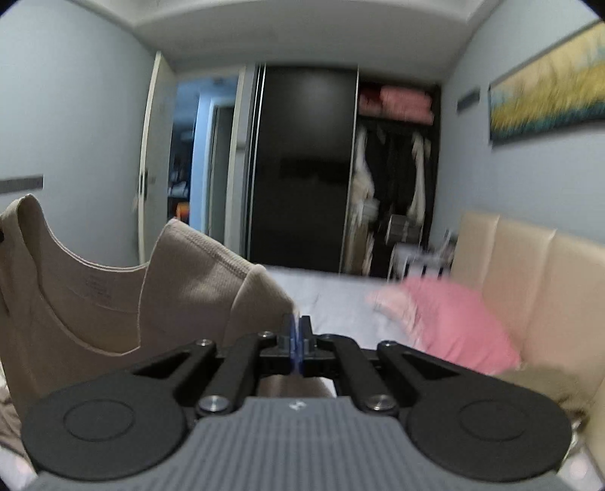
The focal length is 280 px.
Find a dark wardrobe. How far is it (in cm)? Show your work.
Pixel: (301, 166)
Edges: (252, 162), (350, 171)
Apparent size = √((350 − 252)² + (171 − 162)²) = 98 px
Real size ≈ 93.1 cm
Depth = focal length × real size / apparent size = 280 × 93.1 / 98 = 266.0 cm
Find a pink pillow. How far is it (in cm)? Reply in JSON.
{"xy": [448, 323], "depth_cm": 91.0}
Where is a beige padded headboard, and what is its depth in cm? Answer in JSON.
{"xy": [532, 268], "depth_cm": 87.8}
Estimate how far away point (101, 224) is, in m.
1.877
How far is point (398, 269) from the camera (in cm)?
206.3
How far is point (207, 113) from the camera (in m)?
3.532
